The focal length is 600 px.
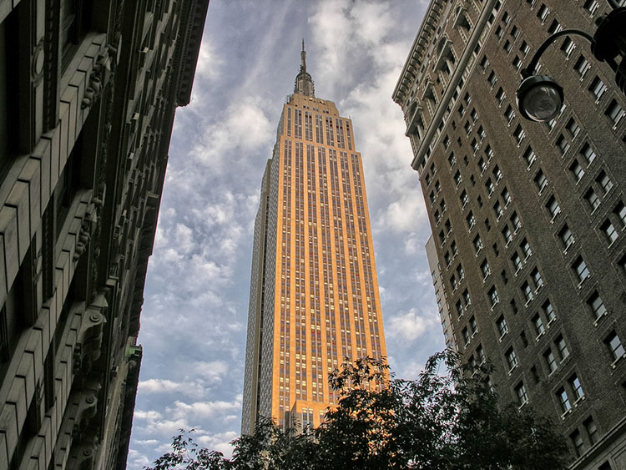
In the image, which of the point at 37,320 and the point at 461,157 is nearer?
the point at 37,320

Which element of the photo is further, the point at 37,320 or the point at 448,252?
the point at 448,252

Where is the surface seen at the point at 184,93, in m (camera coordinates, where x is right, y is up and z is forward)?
(-10.66, 11.66, 49.22)

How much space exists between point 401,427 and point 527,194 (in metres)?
32.0

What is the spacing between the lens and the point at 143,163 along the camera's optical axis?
110 ft

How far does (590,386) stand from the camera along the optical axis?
34906 mm

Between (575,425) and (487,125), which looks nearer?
(575,425)

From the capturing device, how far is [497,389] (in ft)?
150

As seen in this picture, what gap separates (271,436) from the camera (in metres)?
24.4

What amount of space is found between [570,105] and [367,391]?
1231 inches

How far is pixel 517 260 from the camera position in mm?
47031

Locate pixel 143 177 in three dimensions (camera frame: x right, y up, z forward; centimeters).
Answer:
(-976, 331, 3422)

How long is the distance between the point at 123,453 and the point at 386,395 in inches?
1757

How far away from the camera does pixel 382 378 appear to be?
26766 mm

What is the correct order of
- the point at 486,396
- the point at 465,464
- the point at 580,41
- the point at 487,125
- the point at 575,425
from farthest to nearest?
the point at 487,125 > the point at 580,41 > the point at 575,425 > the point at 486,396 > the point at 465,464

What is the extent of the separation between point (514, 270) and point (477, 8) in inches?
1265

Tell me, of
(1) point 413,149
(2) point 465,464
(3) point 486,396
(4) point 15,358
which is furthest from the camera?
(1) point 413,149

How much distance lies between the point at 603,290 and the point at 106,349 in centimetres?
2881

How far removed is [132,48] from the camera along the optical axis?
19.9m

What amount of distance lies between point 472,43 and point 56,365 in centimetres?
5733

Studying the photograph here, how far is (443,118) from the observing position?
67.5 metres

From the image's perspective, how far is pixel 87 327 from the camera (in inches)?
782

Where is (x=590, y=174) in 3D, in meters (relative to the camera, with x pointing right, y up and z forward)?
(18.74, 4.06, 40.19)
